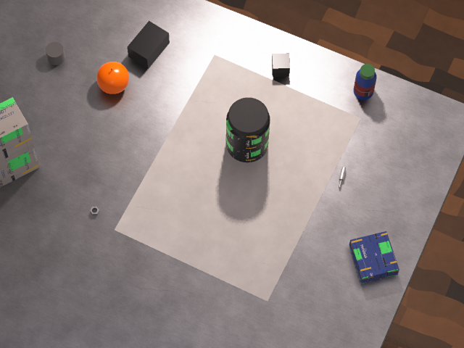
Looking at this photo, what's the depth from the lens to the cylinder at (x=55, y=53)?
9.8 ft

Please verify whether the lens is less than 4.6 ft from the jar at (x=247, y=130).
no

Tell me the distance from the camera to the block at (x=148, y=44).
9.8 ft

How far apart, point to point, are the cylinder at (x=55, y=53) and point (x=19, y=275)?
1.6 ft

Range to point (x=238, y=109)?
9.3 ft

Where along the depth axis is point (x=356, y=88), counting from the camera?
9.8 ft

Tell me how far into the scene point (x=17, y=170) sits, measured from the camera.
9.4 ft

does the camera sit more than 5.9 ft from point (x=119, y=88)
yes

